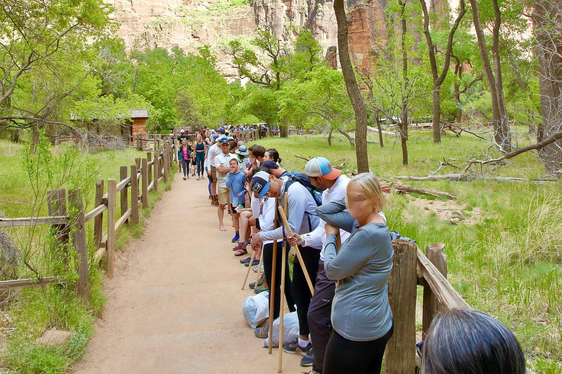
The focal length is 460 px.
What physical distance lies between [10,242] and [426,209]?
7961mm

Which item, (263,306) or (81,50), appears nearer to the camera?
(263,306)

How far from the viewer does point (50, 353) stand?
4.20m

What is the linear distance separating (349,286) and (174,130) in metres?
40.3

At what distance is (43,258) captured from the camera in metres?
5.20

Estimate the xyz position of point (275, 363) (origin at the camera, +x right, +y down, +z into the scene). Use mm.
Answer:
(-50, 1691, 4391)

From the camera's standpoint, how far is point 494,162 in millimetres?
12688

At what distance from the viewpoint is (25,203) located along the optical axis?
10148 millimetres

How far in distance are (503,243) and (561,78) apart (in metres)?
9.75

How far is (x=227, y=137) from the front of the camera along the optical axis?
10.6 metres

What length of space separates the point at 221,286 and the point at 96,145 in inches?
501

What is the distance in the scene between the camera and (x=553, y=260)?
5730 mm

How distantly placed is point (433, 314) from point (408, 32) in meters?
27.5

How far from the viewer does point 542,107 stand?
44.1 feet

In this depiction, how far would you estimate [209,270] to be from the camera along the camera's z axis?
739cm

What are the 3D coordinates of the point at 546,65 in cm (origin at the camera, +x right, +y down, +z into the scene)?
(783, -357, 1346)

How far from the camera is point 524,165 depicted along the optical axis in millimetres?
14836

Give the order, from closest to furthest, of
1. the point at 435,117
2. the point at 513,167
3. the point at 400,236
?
the point at 400,236 → the point at 513,167 → the point at 435,117

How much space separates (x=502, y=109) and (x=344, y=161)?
6566 mm

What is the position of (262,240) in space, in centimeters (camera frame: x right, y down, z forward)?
(-19, 55, 467)

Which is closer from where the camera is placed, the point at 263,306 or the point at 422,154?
the point at 263,306

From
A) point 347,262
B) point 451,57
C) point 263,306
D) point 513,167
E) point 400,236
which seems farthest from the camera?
point 451,57
